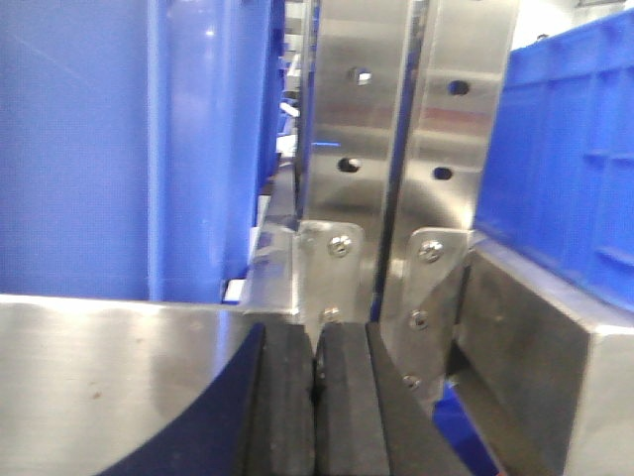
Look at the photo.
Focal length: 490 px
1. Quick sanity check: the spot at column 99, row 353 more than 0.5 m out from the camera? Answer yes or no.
no
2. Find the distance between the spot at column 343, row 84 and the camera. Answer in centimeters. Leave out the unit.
27.2
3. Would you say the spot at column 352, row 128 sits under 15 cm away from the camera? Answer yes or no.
no
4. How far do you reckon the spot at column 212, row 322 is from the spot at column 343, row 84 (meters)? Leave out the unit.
0.152
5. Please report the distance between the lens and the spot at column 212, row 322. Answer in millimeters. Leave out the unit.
192
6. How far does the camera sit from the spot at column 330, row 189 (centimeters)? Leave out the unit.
29.6
